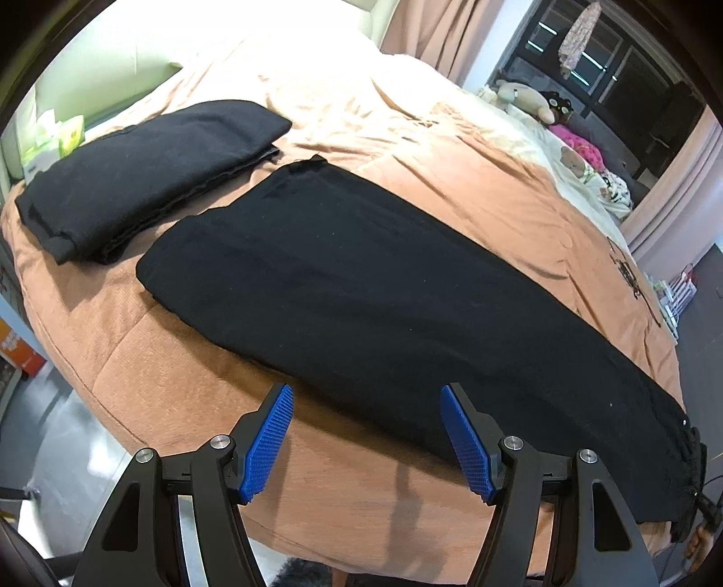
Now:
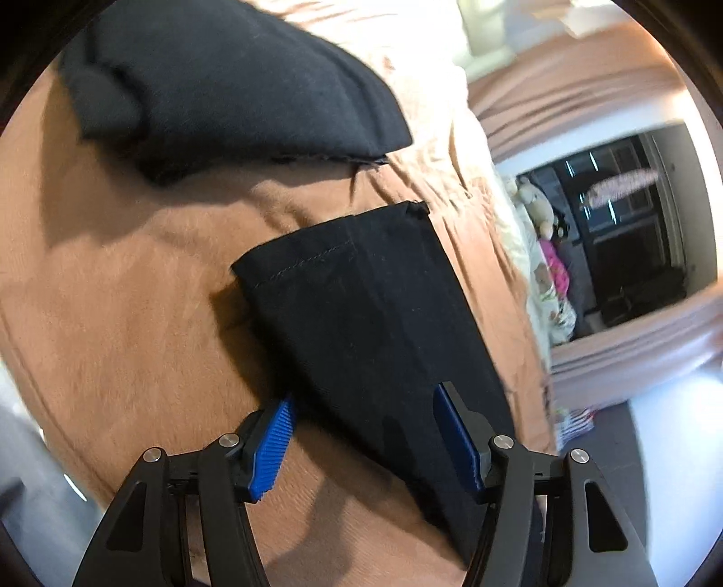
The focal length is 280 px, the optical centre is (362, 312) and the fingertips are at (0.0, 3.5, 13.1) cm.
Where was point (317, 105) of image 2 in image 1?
[175, 164]
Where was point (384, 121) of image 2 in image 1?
[250, 128]
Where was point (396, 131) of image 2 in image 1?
[267, 126]
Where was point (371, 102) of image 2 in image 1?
[232, 125]
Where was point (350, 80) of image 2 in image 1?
[212, 122]
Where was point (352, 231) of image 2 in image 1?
[213, 216]
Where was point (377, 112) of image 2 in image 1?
[240, 127]
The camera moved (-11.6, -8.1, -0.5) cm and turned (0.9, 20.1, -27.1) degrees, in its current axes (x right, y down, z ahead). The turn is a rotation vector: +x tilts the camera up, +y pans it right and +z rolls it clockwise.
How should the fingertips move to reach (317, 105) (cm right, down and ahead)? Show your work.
Same point in image 1: (175, 164)
Lens distortion: too large to triangulate
Depth ~ 13.6 cm
Right of the camera ~ -2.8 cm
Down from the camera ~ -12.7 cm
Offset = (right, down, depth) - fingertips = (-2.8, -12.7, 13.6) - (0.0, 3.5, 13.1) = (-2.8, -16.2, 0.5) cm
If I closed now, would that point be between the fingertips? no
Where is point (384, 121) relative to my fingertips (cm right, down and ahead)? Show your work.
Same point in image 1: (250, 128)
Lens distortion: too large to triangulate
Depth ~ 21.5 cm
Right of the camera ~ 2.1 cm
Down from the camera ~ -17.7 cm
Offset = (right, down, depth) - fingertips = (2.1, -17.7, 21.5) - (0.0, 3.5, 13.1) = (2.1, -21.2, 8.4) cm
If I closed now, would that point be between the fingertips? no
